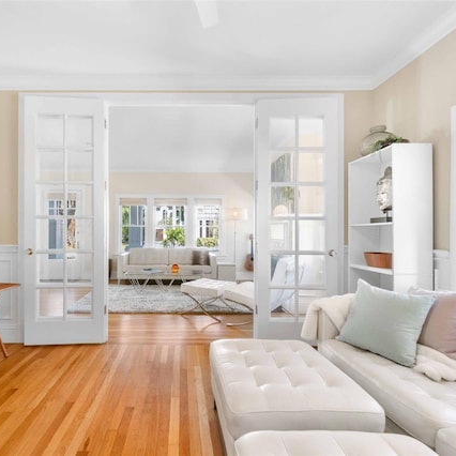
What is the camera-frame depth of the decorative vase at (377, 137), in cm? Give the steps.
Opposite edges: (359, 150), (386, 127)
Physical size across the line of sight ≈ 29.7 cm
Apparent size = √((386 − 359)² + (150 − 127)²) = 35 px
Focal length ≈ 340 px
Depth = focal length × physical size ÷ apparent size = 340 × 29.7 ÷ 35 = 288.5 cm
